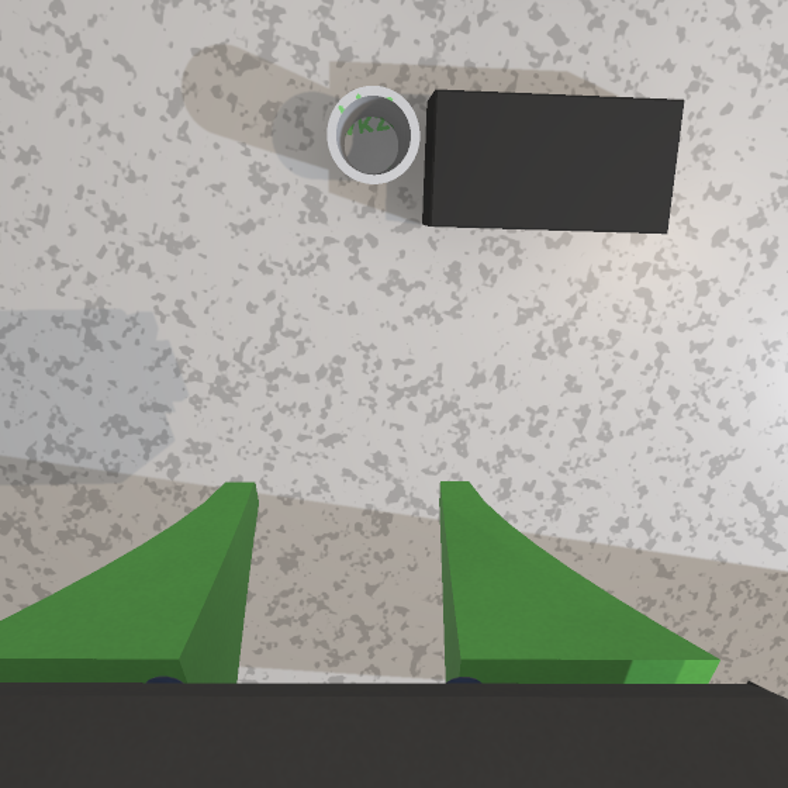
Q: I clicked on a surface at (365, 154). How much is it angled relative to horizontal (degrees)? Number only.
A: 0
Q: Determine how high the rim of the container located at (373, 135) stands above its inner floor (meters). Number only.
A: 0.04
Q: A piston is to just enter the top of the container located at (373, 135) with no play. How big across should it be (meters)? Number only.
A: 0.03
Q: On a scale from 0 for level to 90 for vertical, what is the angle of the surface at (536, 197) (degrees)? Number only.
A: 0
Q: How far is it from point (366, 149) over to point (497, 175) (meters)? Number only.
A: 0.06
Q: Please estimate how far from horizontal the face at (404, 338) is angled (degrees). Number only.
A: 0
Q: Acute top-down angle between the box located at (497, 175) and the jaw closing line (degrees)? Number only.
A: 2
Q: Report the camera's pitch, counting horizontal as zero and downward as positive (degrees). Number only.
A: 75
